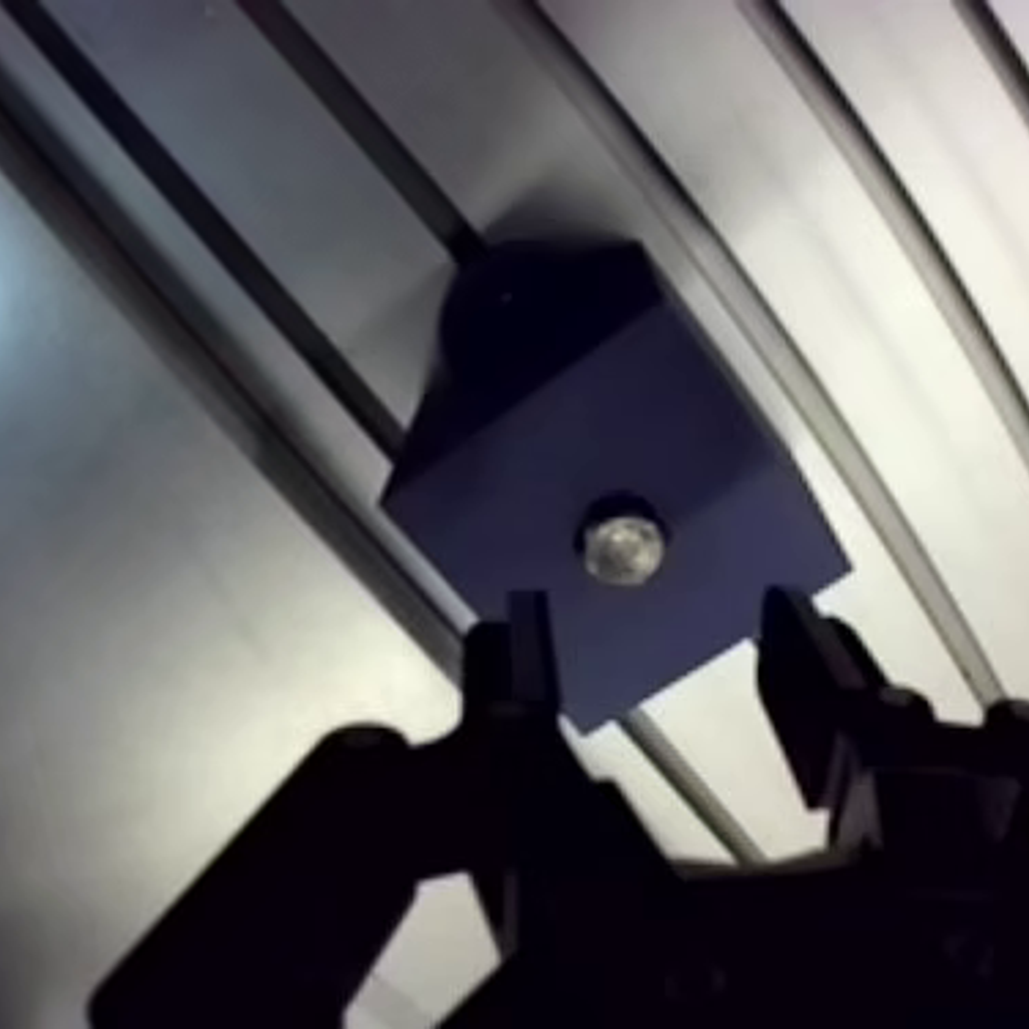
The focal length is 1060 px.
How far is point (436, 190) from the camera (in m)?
0.27
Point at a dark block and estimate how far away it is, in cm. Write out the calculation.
Position in the image: (584, 409)
Opposite edges: (443, 571), (724, 371)
Apparent size = sqrt((724 - 443)^2 + (571 - 371)^2) = 345 px
Real size: about 7.2 cm
Distance = focal length * real size / apparent size = 1060 * 7.2 / 345 = 22.1 cm
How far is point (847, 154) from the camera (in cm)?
24.9
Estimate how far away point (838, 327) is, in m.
0.27
